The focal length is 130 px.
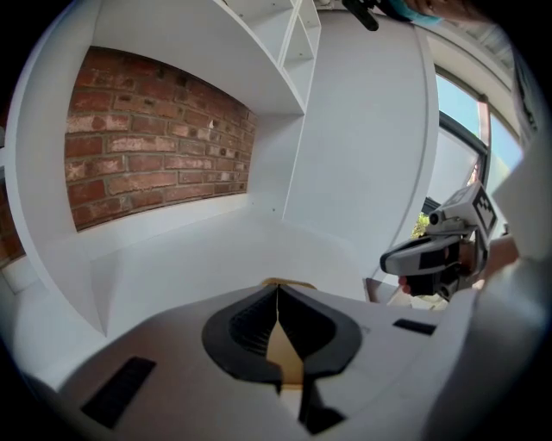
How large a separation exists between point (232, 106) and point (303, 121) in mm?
346

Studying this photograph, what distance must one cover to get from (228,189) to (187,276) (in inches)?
21.80

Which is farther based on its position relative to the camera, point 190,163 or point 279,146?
point 279,146

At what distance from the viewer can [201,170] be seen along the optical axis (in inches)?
19.61

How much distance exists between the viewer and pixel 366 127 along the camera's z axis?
50.4cm

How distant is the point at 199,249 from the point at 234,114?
63.6cm

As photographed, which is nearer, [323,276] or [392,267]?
[392,267]

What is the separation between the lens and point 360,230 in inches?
31.70

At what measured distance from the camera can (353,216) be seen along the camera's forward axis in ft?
2.259

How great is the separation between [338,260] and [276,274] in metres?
0.241

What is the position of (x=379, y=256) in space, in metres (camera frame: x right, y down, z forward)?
(0.750, 0.258, 0.783)

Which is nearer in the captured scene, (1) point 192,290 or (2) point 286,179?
(1) point 192,290

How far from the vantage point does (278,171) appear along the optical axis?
60.6 centimetres

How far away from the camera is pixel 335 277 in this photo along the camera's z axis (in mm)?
335

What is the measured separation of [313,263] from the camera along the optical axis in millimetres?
379

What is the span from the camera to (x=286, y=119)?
0.515m

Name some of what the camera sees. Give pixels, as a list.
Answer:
- red brick wall [156,147]

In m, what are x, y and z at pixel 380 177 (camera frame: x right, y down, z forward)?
(0.592, -0.247, 0.597)
